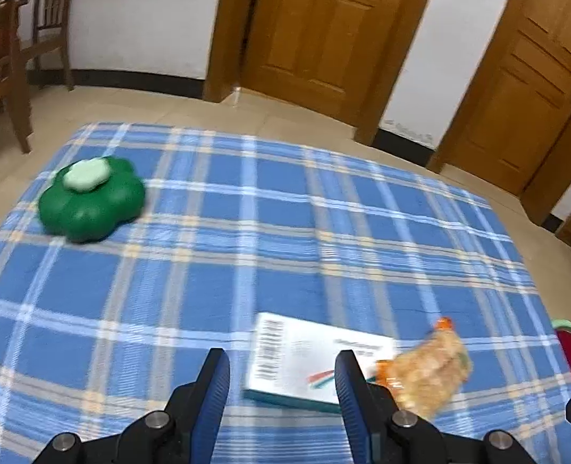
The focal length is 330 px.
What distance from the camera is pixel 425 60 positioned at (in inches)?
53.88

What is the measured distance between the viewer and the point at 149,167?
29.8 cm

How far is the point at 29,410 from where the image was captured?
0.123 metres

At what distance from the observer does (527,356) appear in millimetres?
226

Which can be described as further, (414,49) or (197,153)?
(414,49)

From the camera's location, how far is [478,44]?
1224mm

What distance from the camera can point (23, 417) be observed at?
0.118 m

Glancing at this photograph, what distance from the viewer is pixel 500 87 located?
4.920ft

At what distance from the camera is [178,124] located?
1.512 m

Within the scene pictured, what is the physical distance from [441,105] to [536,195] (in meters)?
1.021

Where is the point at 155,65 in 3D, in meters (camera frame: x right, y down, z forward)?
(-0.755, -1.010, 1.648)

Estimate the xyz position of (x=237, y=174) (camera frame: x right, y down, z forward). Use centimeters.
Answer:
(-4.7, -5.7, 31.6)

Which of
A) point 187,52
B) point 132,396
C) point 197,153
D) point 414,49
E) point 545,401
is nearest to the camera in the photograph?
point 132,396

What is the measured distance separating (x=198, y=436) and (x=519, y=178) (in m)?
2.494

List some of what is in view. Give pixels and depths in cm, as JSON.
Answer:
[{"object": "red-green logo", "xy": [322, 379], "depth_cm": 16.4}, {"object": "pale lid", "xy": [86, 175], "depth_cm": 21.8}, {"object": "blue plaid tablecloth", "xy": [195, 295], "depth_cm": 20.8}]

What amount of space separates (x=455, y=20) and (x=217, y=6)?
1.177 meters

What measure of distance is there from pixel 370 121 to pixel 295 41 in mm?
663

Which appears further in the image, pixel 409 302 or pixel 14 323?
pixel 409 302
